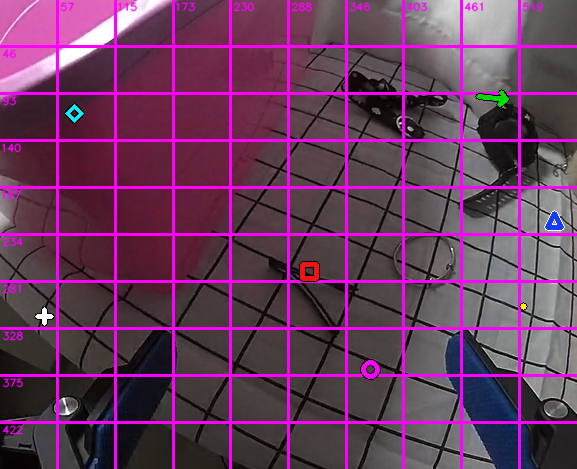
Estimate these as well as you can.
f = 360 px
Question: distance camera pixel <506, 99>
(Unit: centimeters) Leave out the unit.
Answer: 29.3

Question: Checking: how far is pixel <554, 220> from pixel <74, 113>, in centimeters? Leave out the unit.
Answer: 36.8

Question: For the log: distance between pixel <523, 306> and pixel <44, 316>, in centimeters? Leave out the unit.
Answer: 36.1

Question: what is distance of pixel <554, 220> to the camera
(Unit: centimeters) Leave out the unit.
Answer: 27.5

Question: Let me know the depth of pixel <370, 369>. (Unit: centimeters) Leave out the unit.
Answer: 21.1

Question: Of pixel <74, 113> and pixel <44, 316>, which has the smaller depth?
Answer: pixel <74, 113>

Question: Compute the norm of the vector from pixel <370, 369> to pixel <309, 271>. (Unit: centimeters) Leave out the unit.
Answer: 7.9

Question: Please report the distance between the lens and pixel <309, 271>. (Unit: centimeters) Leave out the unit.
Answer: 24.7

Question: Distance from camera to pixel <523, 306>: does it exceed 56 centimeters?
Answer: no

